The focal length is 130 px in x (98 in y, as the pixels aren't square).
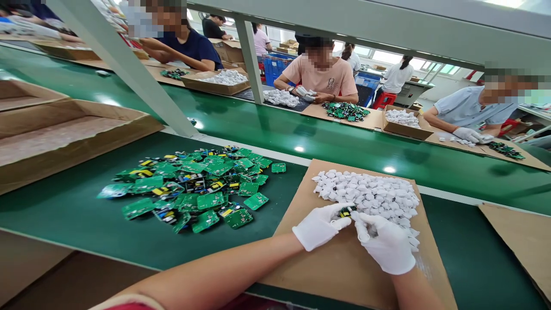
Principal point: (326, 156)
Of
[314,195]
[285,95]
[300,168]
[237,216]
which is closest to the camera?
[237,216]

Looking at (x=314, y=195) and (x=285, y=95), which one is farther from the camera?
(x=285, y=95)

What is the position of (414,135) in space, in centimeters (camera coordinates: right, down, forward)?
(49.8, -16.0, 75.6)

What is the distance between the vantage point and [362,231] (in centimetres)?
25.5

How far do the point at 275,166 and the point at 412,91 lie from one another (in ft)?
12.443

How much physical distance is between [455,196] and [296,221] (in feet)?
1.777

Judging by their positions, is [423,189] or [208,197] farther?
[423,189]

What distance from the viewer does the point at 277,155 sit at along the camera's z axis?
0.464 m

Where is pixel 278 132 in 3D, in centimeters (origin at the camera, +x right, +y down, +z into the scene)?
(-40.9, -27.0, 113.6)

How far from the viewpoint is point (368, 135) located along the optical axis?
84.2 cm

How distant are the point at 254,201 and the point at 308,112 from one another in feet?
2.174

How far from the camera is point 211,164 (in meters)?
0.346

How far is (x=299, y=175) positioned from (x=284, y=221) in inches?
6.46

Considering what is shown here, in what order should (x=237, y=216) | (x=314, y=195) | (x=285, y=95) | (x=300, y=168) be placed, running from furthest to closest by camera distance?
(x=285, y=95) > (x=300, y=168) > (x=314, y=195) > (x=237, y=216)

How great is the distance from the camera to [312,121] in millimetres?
785

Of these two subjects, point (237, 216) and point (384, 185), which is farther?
point (384, 185)

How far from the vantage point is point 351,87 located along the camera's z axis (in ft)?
3.210

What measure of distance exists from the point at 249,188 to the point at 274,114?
65.4cm

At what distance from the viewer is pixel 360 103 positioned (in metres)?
2.828

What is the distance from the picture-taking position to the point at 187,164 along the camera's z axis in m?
0.323

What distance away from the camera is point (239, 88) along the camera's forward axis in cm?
80.3

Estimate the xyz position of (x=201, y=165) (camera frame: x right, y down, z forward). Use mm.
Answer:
(-317, 30, 339)

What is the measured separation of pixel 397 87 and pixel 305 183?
10.326ft
